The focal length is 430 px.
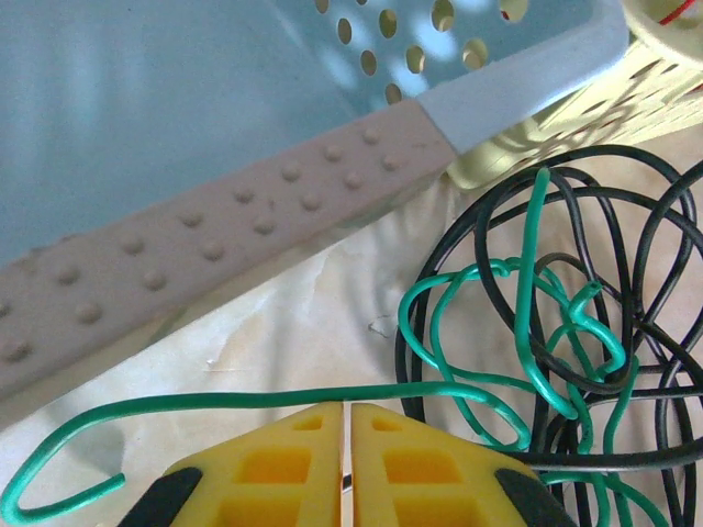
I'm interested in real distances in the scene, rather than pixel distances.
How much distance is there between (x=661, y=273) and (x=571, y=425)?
9.7cm

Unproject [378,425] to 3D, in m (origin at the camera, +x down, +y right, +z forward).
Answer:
(0.029, 0.006, 0.080)

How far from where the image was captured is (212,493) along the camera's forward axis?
0.06m

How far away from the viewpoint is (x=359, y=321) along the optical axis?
13.8cm

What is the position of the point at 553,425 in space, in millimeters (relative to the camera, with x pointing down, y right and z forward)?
(50, 66, 136)

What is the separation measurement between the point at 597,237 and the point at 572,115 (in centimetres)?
8.1

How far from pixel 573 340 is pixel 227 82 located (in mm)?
156

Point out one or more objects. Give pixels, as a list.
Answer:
- green cable [264, 399]

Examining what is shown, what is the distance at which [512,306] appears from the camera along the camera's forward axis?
0.518ft

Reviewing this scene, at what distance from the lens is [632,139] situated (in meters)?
0.20

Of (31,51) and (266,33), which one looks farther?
(266,33)

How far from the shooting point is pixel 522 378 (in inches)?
5.83

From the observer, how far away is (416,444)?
7.1 cm

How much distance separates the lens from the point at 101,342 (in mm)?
39

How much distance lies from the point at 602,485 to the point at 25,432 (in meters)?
0.16

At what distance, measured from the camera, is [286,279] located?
13.6cm

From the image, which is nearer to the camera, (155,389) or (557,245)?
(155,389)

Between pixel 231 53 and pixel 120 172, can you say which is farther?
pixel 231 53
